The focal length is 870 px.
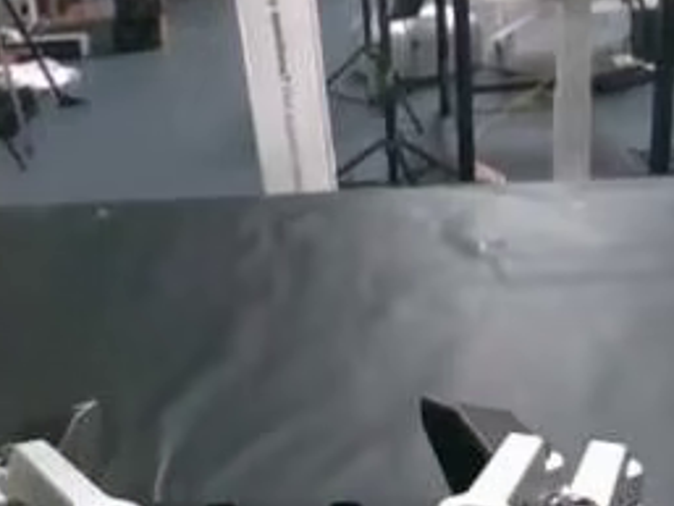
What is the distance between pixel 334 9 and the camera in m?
5.761

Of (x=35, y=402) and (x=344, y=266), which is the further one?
(x=344, y=266)

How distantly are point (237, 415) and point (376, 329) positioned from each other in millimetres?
100

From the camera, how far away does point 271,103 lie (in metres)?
1.266

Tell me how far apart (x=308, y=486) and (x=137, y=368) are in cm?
13.4

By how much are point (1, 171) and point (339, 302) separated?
3.180 m

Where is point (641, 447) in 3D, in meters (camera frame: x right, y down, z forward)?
(0.123, 0.079, 0.377)

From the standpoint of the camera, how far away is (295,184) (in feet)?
4.316

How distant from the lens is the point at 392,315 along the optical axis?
19.12 inches

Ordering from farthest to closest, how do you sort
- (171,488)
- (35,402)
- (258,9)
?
(258,9) > (35,402) > (171,488)

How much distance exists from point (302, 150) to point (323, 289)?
0.800 m

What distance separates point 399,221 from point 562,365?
19.1cm

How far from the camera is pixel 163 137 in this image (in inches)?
141.10

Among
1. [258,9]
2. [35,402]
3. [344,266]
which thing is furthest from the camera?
[258,9]

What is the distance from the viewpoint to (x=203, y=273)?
0.549 meters

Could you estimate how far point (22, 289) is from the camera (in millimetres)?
549

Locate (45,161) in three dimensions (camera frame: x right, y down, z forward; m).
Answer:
(-1.205, -0.379, 3.435)

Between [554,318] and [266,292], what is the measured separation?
0.164 m

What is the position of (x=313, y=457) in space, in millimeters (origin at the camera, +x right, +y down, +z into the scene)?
(-11, 89, 382)

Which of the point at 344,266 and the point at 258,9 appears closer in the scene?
the point at 344,266

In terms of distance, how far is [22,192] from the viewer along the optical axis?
314.3 centimetres

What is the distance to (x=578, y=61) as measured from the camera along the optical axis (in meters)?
1.467

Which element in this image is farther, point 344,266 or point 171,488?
point 344,266
